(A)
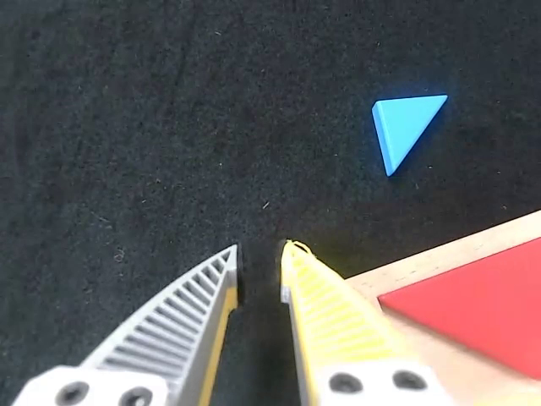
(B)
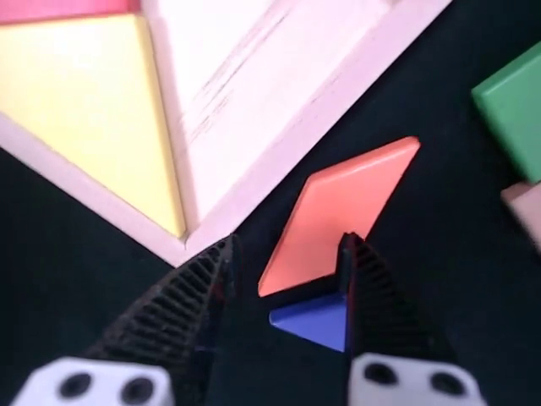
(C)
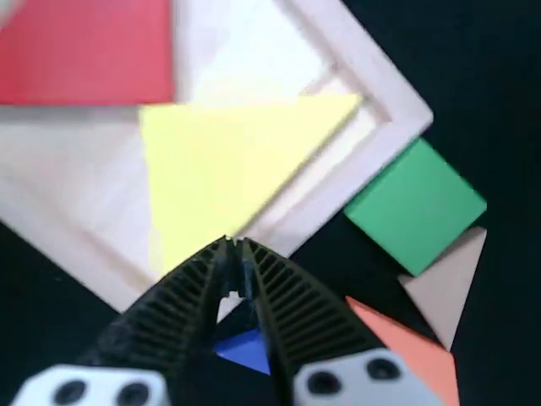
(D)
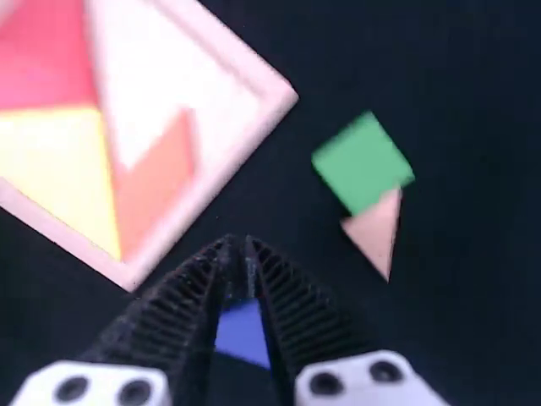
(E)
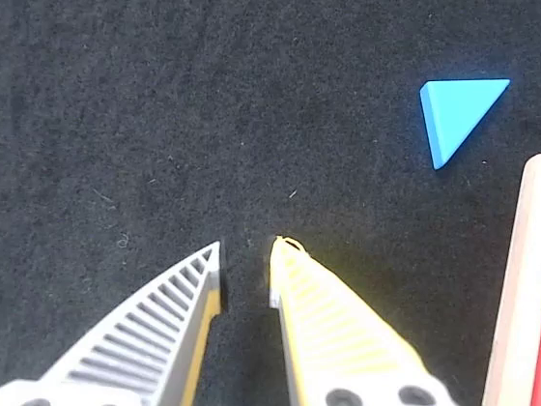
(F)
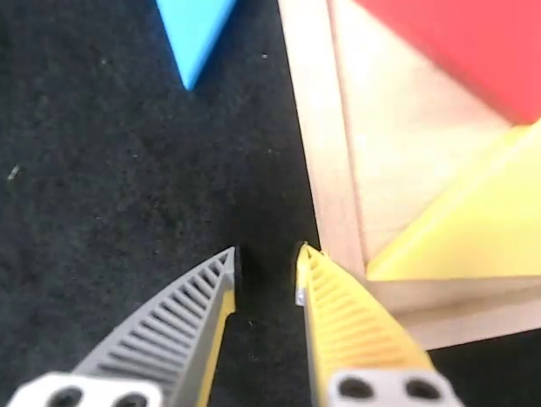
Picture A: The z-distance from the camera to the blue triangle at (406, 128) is 16.6 centimetres.
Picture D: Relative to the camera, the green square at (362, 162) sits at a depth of 18.0 centimetres.
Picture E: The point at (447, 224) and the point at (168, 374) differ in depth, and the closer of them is the point at (168, 374).
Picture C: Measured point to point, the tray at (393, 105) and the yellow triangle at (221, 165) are 6.4 centimetres apart.
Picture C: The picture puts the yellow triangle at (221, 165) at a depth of 13.9 centimetres.
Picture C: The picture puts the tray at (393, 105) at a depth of 13.5 centimetres.
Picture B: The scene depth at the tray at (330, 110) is 11.7 centimetres.
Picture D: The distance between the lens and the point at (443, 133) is 19.5 centimetres.
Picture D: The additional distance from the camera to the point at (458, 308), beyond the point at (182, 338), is 12.5 centimetres.
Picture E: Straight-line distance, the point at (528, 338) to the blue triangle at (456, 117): 7.9 centimetres.
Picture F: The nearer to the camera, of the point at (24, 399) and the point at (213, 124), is the point at (24, 399).
